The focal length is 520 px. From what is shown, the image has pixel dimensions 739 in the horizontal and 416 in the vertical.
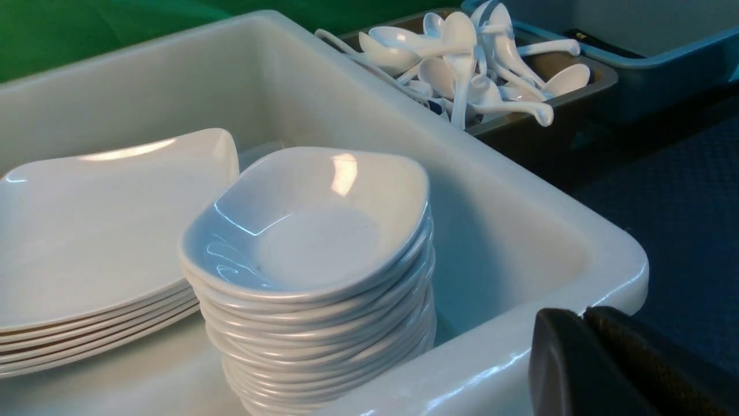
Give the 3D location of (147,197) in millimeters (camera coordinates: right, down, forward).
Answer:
(-206, -16, 483)

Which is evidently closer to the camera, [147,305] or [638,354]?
[638,354]

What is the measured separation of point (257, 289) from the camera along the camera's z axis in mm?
238

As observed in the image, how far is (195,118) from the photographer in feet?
1.868

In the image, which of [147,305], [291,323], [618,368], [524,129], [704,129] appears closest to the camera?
[618,368]

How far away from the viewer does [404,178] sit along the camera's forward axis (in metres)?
0.298

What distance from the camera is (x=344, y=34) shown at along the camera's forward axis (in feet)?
2.087

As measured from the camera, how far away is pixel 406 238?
0.862 feet

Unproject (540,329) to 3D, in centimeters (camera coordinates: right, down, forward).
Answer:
(3.6, 2.4, 11.1)

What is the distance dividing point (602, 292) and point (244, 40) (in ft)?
1.516

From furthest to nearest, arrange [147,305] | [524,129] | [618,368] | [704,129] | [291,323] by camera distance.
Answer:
1. [704,129]
2. [524,129]
3. [147,305]
4. [291,323]
5. [618,368]

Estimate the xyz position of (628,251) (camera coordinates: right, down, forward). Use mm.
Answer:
(113, 16, 230)

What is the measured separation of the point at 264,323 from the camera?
0.242 metres

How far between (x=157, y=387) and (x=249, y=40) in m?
0.359

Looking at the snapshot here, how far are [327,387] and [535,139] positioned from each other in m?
0.308

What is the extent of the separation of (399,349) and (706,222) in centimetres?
30.8

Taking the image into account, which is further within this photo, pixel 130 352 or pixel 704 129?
pixel 704 129

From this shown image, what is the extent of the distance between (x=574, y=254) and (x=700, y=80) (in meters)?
0.428

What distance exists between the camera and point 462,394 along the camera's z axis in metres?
0.188

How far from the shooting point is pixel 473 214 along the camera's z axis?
0.303 metres

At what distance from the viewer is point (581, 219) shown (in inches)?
9.77

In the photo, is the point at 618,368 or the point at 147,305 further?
the point at 147,305

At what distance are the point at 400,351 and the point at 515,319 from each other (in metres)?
0.087
